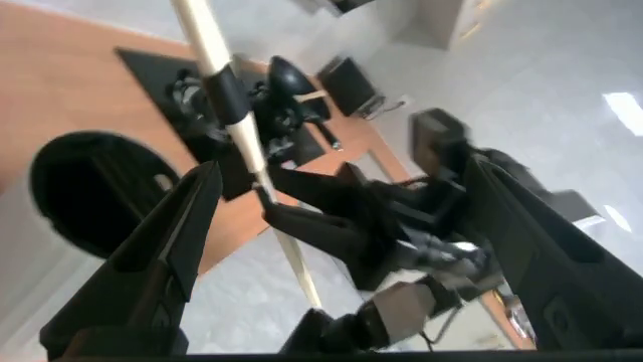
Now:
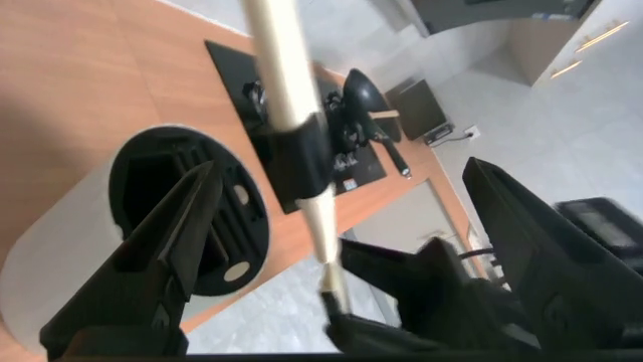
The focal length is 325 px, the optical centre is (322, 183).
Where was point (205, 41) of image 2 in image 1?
[117, 48]
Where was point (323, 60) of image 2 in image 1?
[244, 52]
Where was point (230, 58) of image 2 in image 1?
[147, 63]
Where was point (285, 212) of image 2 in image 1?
[228, 199]
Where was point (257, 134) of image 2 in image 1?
[187, 132]
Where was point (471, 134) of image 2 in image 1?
[403, 102]
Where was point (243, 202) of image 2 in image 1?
[165, 189]
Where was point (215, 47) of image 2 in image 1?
[129, 53]
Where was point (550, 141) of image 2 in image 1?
[470, 98]
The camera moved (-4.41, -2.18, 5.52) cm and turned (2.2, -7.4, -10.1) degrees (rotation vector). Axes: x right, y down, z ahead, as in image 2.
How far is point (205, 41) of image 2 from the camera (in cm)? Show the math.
Same point in image 1: (117, 48)
Lens distortion: small
With the camera's turn undone = (117, 48) rotated by (-2.2, 7.4, 10.1) degrees = (197, 43)
Disparity in x = 197 − 205 = -8 px, too small to triangulate
Estimated depth ≈ 69.8 cm
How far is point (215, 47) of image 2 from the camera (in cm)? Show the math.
Same point in image 1: (129, 53)
Lens distortion: small
With the camera's turn undone = (129, 53) rotated by (-2.2, 7.4, 10.1) degrees = (206, 49)
Disparity in x = 206 − 215 = -9 px, too small to triangulate
Estimated depth ≈ 71.5 cm
